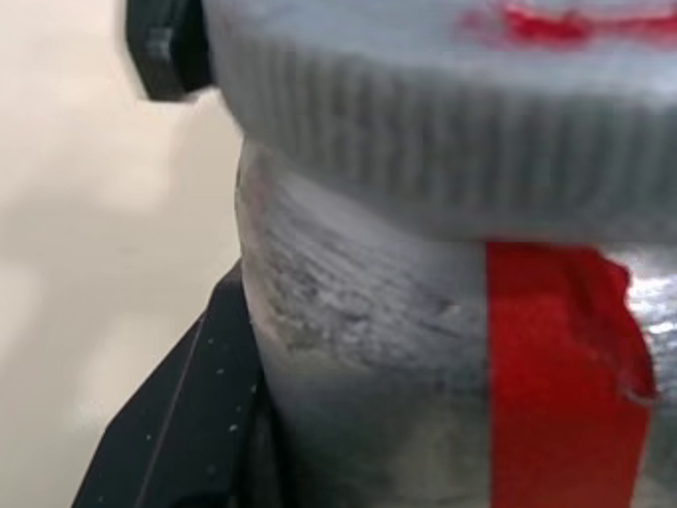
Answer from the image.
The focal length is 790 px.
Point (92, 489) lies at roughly 6.3cm from the camera.
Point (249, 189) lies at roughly 6.0cm from the camera.
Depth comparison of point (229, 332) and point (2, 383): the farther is point (2, 383).
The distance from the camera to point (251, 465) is 6.2cm.
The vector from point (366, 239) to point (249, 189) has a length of 1.1cm.
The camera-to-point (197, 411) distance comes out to 6.6cm.
